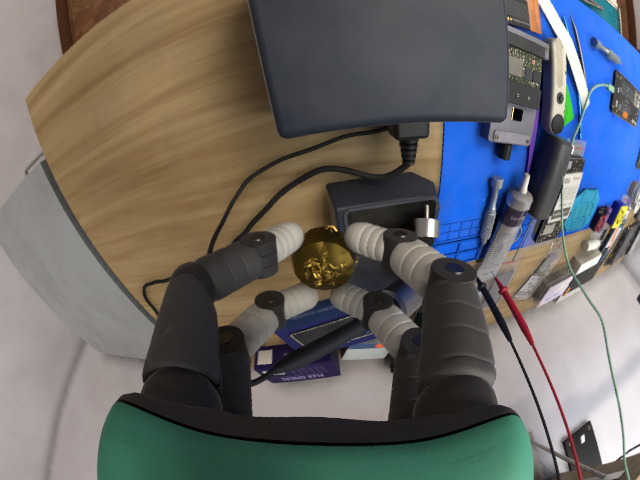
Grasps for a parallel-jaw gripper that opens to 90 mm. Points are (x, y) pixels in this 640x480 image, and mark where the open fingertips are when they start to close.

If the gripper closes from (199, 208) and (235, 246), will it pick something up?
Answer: Yes

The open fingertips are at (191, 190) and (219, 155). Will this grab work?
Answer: No

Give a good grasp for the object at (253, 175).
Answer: [[200, 239], [241, 213]]

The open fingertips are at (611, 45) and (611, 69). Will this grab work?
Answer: Yes

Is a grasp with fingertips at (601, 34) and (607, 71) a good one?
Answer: Yes

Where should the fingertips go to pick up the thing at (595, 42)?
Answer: [[603, 61], [604, 41]]

